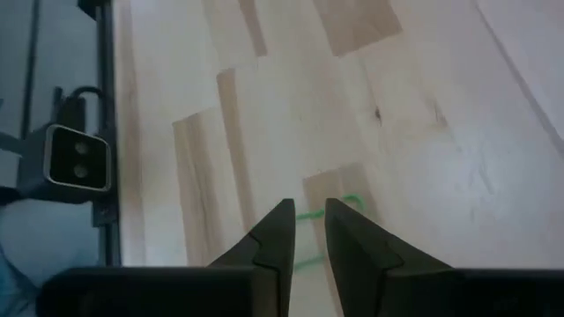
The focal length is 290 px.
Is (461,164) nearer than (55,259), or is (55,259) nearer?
(461,164)

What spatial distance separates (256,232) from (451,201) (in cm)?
12.1

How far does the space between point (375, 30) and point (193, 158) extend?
15.3 centimetres

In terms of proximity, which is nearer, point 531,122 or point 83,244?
point 531,122

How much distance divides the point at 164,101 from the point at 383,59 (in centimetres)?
16.7

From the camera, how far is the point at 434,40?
17.5 cm

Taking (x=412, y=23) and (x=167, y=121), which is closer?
(x=412, y=23)

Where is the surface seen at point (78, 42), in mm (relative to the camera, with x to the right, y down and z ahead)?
(-206, -118, 286)

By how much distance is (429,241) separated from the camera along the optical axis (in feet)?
0.487

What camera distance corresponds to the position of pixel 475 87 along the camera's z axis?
161 mm

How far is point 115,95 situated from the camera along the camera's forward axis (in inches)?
9.77

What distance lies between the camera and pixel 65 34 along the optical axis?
0.297m

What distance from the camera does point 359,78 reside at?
18.4 cm

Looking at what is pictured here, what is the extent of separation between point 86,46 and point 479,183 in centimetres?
34.7

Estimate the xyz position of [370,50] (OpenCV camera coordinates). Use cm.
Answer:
(5.7, -7.2, 18.6)

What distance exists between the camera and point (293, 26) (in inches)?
8.27

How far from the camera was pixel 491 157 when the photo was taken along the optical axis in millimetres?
150

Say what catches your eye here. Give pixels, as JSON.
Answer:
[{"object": "green band", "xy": [307, 216]}]
